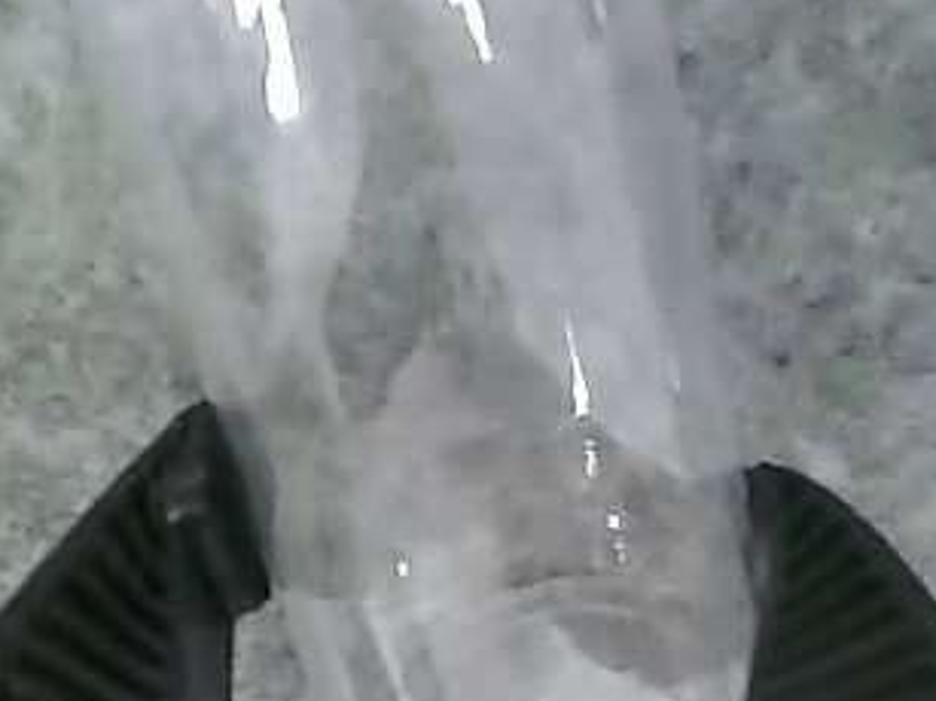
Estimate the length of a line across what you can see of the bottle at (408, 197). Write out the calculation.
Physical span ≈ 4.8 cm
Endpoints: (161, 242), (686, 148)
Span in the image = √((686 - 161)² + (242 - 148)²) = 533 px
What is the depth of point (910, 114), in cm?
12.3
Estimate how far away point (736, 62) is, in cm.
12.2
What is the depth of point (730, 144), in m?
0.124
